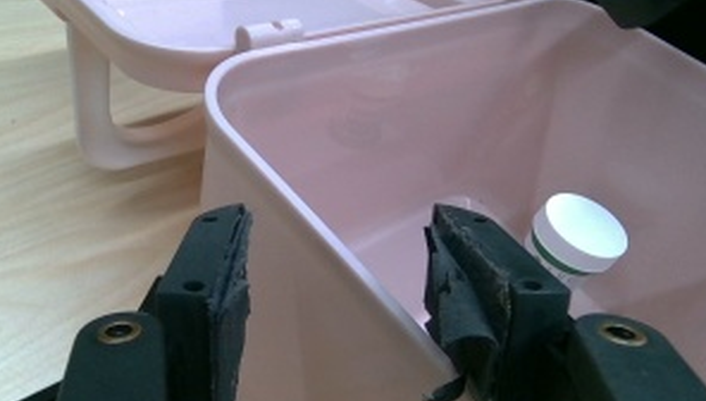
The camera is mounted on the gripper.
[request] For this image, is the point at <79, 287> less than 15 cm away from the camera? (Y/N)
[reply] N
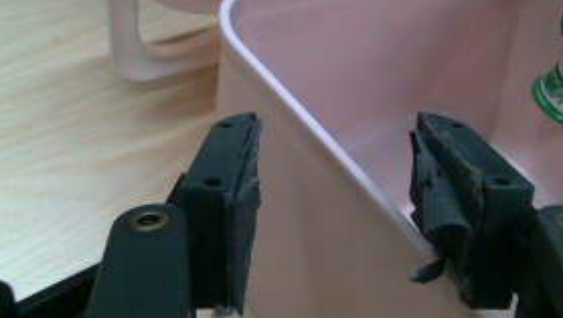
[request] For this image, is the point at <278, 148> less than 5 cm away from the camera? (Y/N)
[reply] N
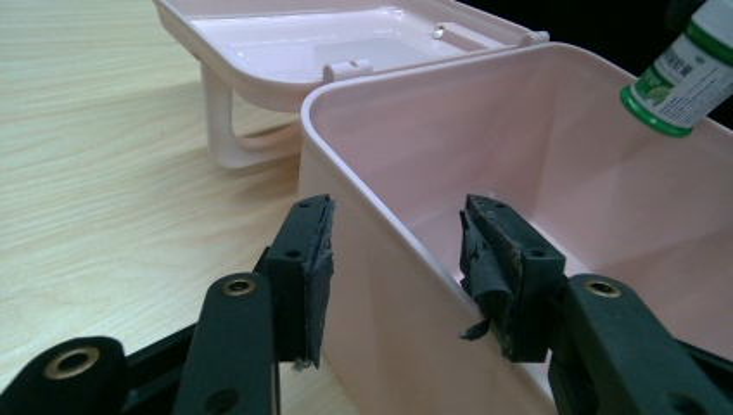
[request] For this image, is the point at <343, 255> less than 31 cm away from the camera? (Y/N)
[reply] Y
